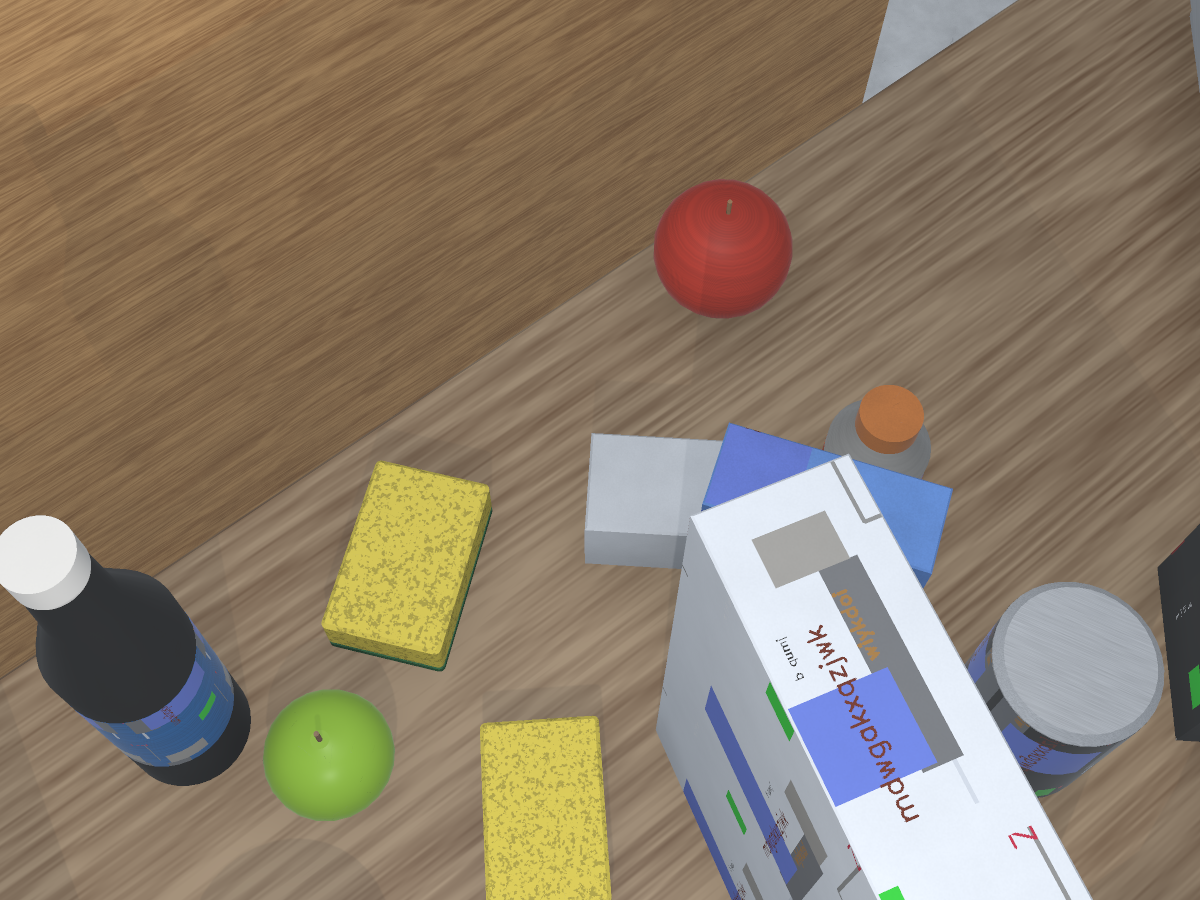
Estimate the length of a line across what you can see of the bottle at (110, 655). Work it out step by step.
True size ~ 5.8 cm
Endpoints: (68, 703), (168, 591)
Size in the image = sqrt((168 - 68)**2 + (703 - 591)**2) = 150 px
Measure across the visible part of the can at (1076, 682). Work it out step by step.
True size ~ 7.4 cm
Endpoints: (1027, 592), (1113, 749)
Size in the image = sqrt((1113 - 1027)**2 + (749 - 592)**2) = 179 px
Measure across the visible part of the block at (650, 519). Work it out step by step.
True size ~ 6.7 cm
Endpoints: (648, 566), (656, 437)
Size in the image = sqrt((656 - 648)**2 + (566 - 437)**2) = 129 px
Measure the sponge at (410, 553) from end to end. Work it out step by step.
True size ~ 9.7 cm
Endpoints: (380, 656), (435, 473)
Size in the image = sqrt((435 - 380)**2 + (656 - 473)**2) = 191 px
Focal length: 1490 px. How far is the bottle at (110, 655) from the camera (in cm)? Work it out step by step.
Distance from the camera = focal length * true size / size in the image = 1490 * 5.8 / 150 = 57.6 cm
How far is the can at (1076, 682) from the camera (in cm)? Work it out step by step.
Distance from the camera = focal length * true size / size in the image = 1490 * 7.4 / 179 = 61.6 cm
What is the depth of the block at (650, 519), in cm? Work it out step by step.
Distance from the camera = focal length * true size / size in the image = 1490 * 6.7 / 129 = 77.4 cm
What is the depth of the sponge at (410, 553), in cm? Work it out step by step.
Distance from the camera = focal length * true size / size in the image = 1490 * 9.7 / 191 = 75.7 cm
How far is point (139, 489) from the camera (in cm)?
134.2
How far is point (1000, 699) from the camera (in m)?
0.645
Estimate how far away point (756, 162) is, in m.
1.671
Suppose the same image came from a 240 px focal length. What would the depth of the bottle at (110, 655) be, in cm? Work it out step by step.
Distance from the camera = focal length * true size / size in the image = 240 * 5.8 / 150 = 9.3 cm
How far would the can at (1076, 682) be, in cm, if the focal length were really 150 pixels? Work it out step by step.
Distance from the camera = focal length * true size / size in the image = 150 * 7.4 / 179 = 6.2 cm
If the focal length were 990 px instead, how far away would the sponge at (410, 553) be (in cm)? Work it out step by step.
Distance from the camera = focal length * true size / size in the image = 990 * 9.7 / 191 = 50.3 cm
